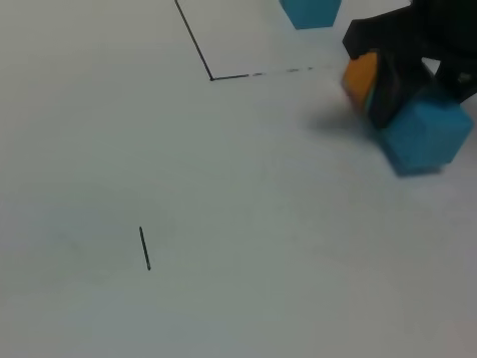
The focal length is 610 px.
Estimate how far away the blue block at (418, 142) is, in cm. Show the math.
True size ≈ 6.7 cm
Opposite edges: (394, 167), (457, 104)
Apparent size = sqrt((457 - 394)^2 + (167 - 104)^2) = 89 px
Distance = focal length * true size / apparent size = 610 * 6.7 / 89 = 45.9 cm
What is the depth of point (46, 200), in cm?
45.4
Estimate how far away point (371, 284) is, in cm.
42.9
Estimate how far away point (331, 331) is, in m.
0.406
